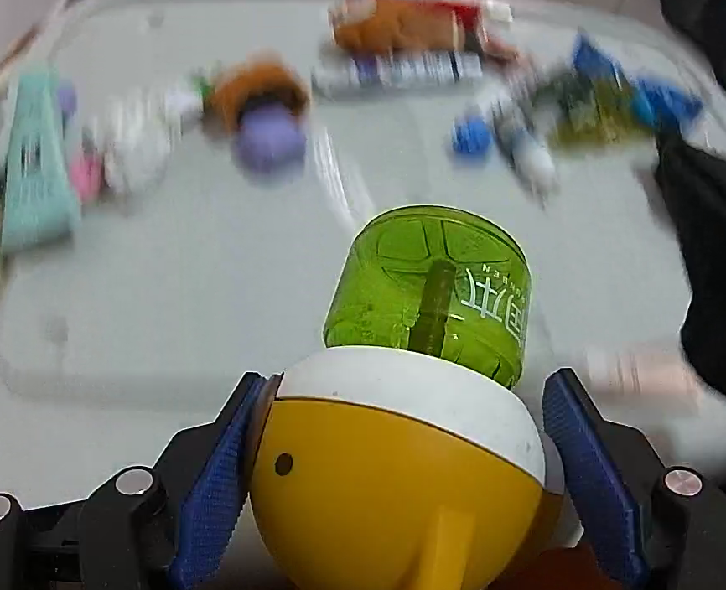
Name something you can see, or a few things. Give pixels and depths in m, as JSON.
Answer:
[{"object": "yellow-and-green bottle", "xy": [408, 424], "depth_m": 0.081}]

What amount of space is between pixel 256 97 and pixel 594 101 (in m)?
0.237

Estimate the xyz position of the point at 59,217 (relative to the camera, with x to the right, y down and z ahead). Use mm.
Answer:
(-144, -34, 212)

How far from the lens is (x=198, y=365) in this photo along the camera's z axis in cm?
21.0

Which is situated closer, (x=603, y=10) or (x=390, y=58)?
(x=390, y=58)

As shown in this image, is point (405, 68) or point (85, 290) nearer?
point (85, 290)

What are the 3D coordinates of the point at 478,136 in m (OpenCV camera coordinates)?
(0.068, -0.095, 0.295)

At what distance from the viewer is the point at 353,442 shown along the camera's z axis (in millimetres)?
81

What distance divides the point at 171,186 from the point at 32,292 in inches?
3.75

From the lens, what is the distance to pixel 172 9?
0.369 meters

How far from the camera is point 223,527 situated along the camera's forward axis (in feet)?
0.269

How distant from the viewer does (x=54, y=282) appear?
8.67 inches

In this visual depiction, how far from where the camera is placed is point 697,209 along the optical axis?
12.7 cm

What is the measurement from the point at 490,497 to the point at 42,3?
1126mm

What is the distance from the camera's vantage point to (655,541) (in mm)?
62

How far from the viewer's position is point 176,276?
0.232 m

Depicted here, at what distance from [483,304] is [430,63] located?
28.3 centimetres

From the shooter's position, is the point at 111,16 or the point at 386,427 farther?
the point at 111,16
